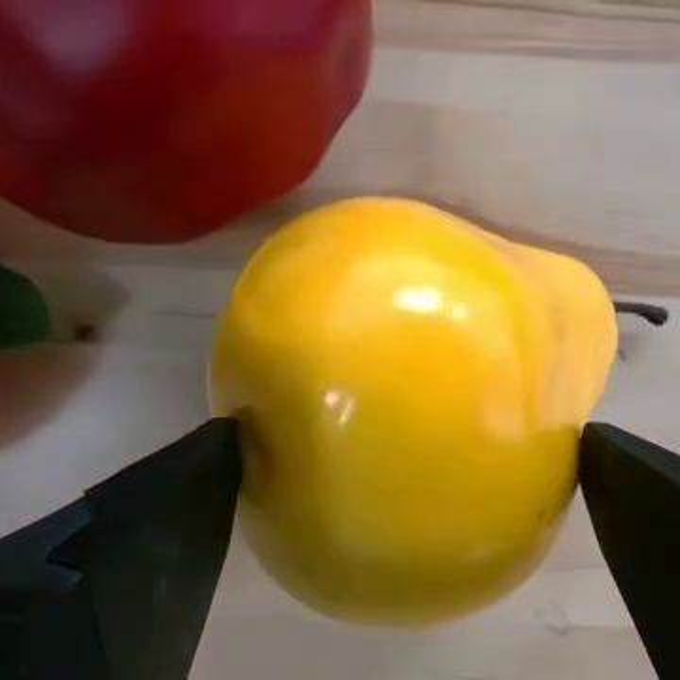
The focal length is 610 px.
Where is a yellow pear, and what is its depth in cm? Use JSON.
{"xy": [420, 339], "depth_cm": 9.4}
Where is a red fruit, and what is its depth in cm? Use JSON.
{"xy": [138, 114], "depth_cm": 8.7}
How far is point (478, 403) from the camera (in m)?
0.094
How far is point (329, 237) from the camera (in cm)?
10.2
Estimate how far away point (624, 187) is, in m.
0.153
